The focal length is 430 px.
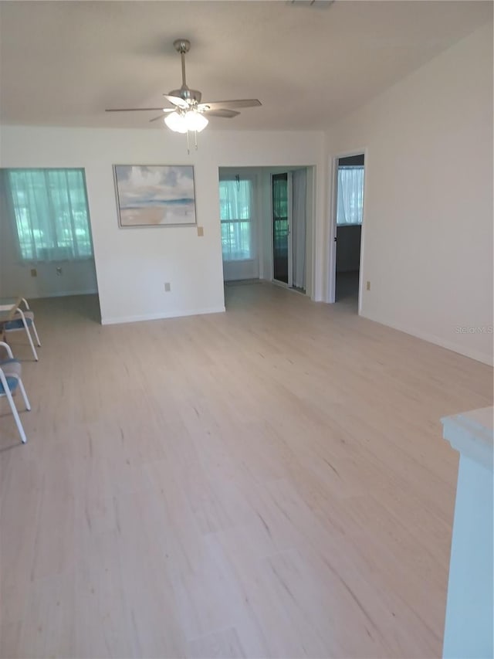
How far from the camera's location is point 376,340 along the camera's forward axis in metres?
4.65

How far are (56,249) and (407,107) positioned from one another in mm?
5904

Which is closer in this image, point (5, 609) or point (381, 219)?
point (5, 609)

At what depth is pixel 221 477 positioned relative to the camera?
7.72 ft

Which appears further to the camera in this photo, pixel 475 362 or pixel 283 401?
pixel 475 362

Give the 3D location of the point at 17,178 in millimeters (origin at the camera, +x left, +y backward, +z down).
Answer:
(3704, -6938, -2440)

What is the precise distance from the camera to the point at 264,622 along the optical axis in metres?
1.51

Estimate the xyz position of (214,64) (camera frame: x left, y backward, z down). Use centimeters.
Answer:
(26, -344, -211)

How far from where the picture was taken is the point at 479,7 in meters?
2.97

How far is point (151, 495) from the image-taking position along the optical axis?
7.27ft

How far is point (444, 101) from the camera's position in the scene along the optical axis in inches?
154

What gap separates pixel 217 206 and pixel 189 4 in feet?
10.7

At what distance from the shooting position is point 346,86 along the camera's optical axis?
431 centimetres

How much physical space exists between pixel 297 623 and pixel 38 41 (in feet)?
12.1

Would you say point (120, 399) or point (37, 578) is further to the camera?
point (120, 399)

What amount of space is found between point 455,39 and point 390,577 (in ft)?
13.2

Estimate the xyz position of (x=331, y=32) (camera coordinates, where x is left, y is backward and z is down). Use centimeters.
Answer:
(-60, -303, -210)

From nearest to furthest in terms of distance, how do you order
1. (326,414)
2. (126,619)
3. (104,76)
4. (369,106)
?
(126,619) < (326,414) < (104,76) < (369,106)

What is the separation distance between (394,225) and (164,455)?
367 cm

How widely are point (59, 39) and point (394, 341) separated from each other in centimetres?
391

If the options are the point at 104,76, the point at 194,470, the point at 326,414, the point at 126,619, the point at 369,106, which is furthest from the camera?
the point at 369,106

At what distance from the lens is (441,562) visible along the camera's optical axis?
1.74 metres

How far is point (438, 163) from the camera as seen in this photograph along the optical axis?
4.09 m
